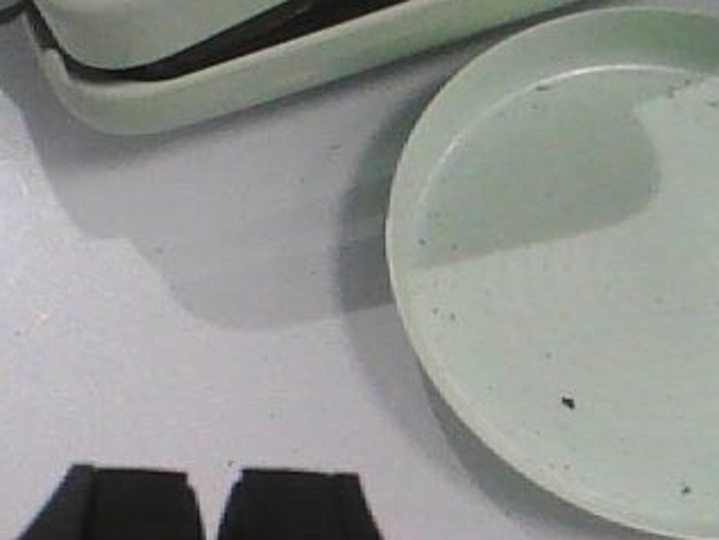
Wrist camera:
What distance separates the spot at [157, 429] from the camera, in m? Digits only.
0.350
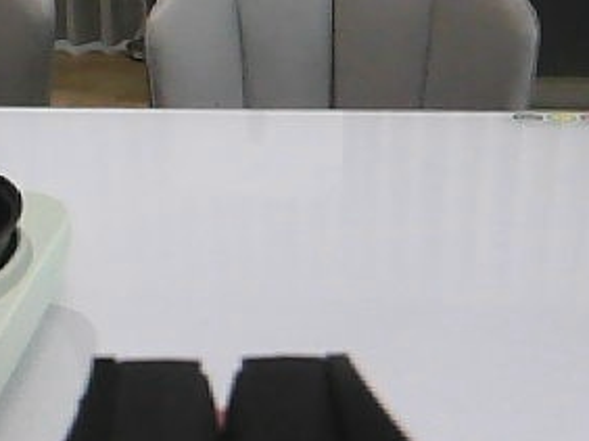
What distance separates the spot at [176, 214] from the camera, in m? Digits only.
0.711
